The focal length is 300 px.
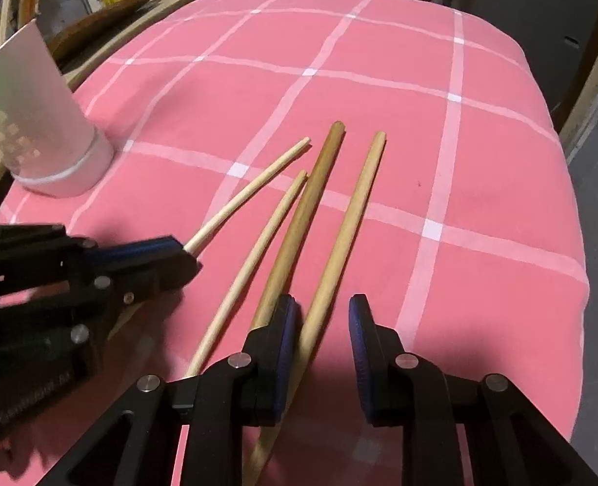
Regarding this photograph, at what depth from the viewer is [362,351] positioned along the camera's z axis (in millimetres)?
89

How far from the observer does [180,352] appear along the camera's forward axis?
0.122 metres

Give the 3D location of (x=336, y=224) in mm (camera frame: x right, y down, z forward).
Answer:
(18, -9, 141)

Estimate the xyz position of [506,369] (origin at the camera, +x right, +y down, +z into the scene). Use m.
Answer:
(0.087, 0.056, 0.098)

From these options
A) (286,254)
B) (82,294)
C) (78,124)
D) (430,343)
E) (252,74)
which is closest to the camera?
(82,294)

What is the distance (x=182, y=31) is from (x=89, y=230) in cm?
25.4

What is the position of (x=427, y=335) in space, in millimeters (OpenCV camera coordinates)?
(52, 39, 112)

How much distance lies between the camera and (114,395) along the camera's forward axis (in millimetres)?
113

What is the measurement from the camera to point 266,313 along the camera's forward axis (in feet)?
0.394

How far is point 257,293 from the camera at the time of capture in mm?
130

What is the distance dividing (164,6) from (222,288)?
60.2 cm

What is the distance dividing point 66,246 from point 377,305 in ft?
0.477

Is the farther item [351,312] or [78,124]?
[78,124]

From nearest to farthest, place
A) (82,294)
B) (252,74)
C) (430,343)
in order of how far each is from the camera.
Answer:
(82,294) → (430,343) → (252,74)

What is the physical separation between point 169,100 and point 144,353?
0.185 meters

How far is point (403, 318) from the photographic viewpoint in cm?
11.7

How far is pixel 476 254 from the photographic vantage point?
12.5cm

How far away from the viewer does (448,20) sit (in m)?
0.228

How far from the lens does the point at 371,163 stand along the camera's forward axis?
0.151 metres

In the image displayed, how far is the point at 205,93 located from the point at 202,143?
0.056 m

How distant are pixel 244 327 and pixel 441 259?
0.305 ft

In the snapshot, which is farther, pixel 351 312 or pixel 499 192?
pixel 499 192

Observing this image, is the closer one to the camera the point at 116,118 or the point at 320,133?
the point at 320,133
